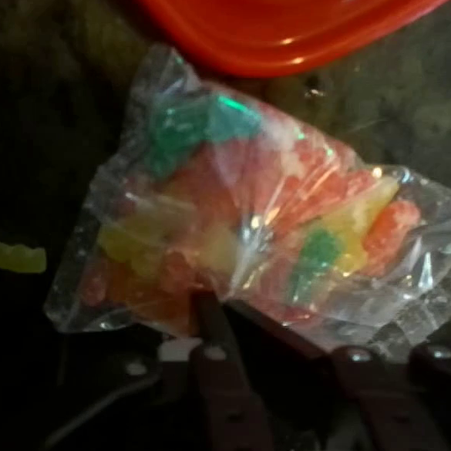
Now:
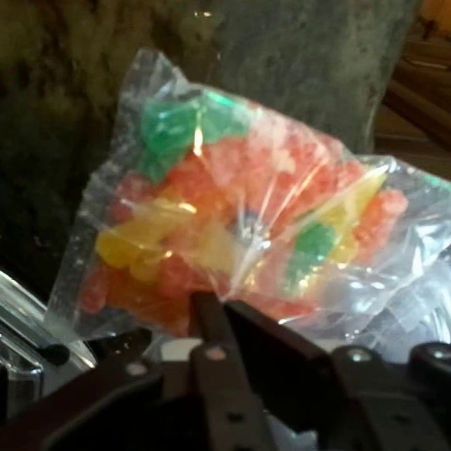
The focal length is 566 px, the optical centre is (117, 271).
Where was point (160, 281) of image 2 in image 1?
moved
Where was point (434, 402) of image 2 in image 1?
on the gripper
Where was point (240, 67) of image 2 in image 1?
out of view
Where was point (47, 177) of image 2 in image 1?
hidden
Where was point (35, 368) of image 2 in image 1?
out of view
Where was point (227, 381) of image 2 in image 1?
on the gripper
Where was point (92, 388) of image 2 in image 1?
on the gripper
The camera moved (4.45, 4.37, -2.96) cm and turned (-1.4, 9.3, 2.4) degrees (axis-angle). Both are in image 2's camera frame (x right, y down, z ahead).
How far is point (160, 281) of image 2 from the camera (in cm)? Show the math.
Match in image 1: it moved, so can't triangulate
Depth by eye ≈ 17.4 cm
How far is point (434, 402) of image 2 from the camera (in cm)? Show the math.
Match in image 1: it moves with the camera, so can't triangulate
Depth by eye ≈ 11.1 cm
